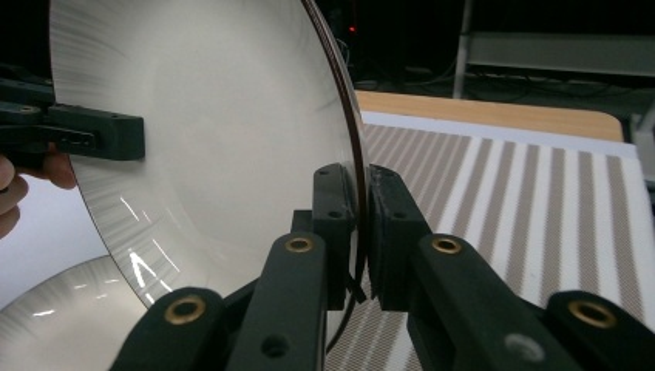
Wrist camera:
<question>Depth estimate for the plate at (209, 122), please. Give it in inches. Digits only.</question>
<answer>6.5</answer>
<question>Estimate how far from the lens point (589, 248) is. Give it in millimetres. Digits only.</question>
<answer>250</answer>
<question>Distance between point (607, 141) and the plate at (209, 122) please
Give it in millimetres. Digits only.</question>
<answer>384</answer>
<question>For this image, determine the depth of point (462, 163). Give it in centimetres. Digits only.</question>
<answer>34.4</answer>
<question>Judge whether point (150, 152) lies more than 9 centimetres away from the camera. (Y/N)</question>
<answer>Y</answer>
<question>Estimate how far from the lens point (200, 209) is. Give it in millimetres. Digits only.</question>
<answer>179</answer>
